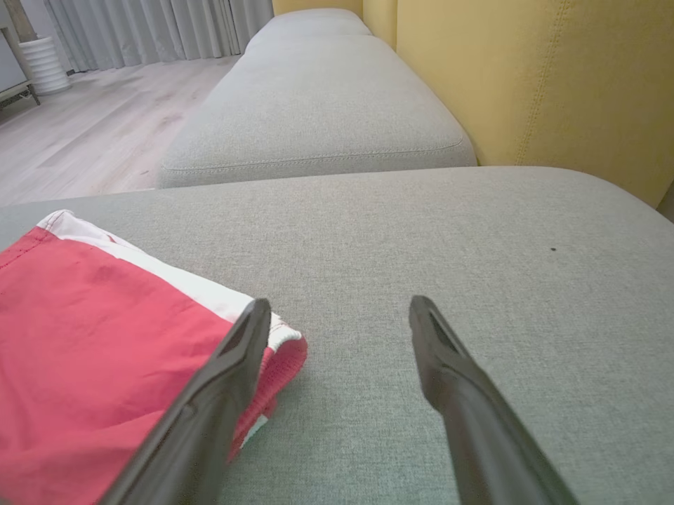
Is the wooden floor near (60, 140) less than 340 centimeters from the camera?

Yep

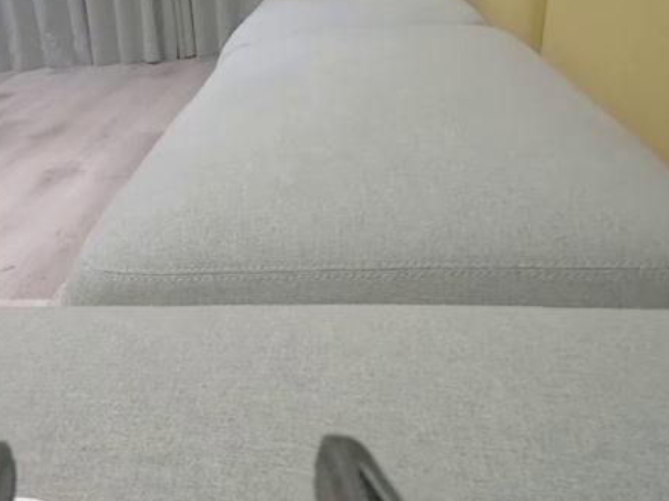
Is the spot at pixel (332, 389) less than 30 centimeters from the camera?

Nope

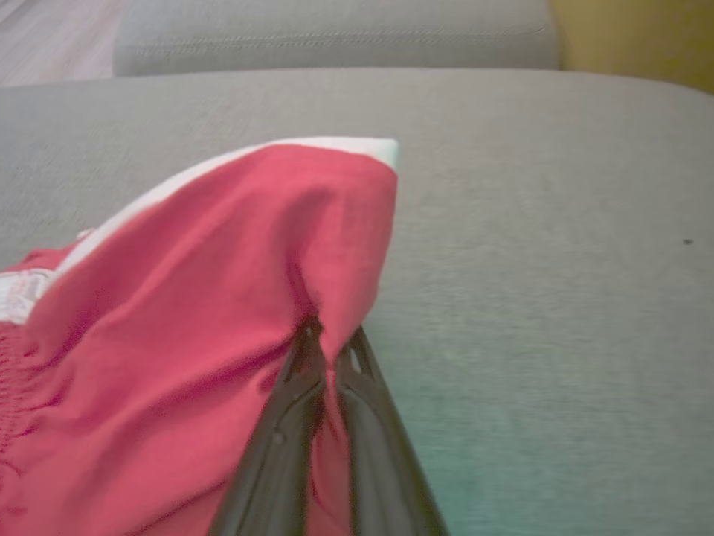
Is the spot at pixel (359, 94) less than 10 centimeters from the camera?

Nope

